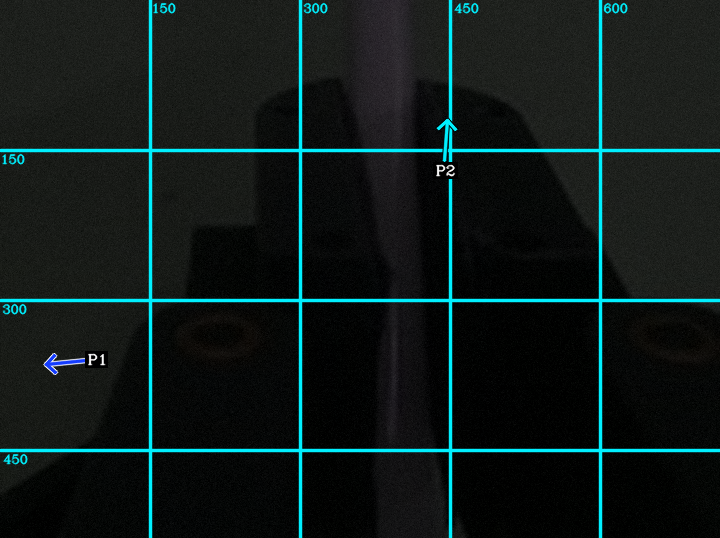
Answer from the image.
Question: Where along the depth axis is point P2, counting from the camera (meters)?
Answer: Approx. 0.098 meters

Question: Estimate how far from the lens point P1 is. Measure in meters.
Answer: Approx. 0.115 meters

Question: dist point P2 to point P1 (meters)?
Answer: Approx. 0.052 meters

